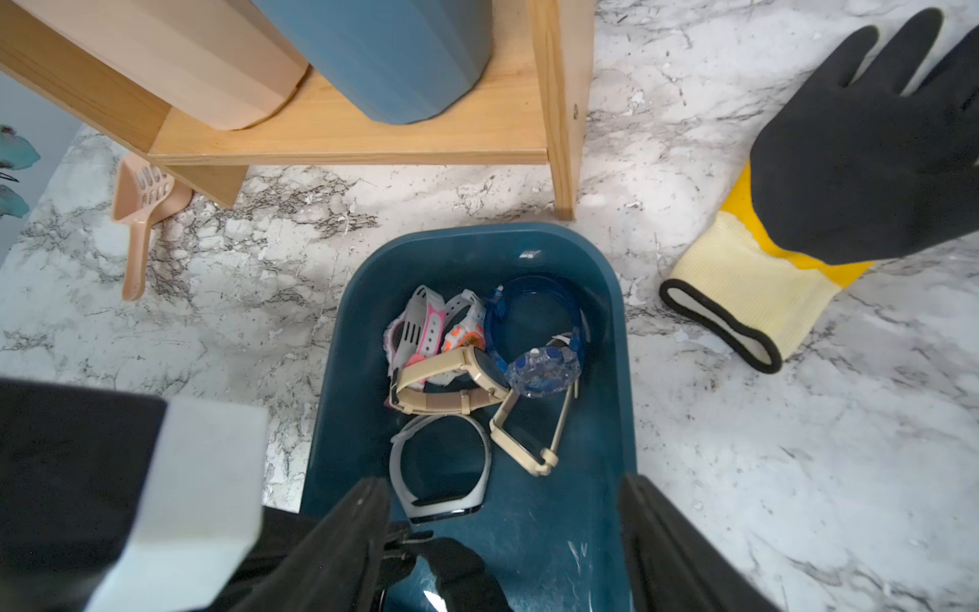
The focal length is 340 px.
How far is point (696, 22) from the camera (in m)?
0.285
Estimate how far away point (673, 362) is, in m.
0.215
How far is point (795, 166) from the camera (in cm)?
21.0
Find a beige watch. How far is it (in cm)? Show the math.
Location: (467, 358)
Endpoints: (392, 406), (498, 367)
Apparent size = √((498 - 392)² + (406 - 367)²) = 113 px
Real size ≈ 6.8 cm
Depth = focal length × real size / apparent size = 340 × 6.8 / 113 = 20.5 cm
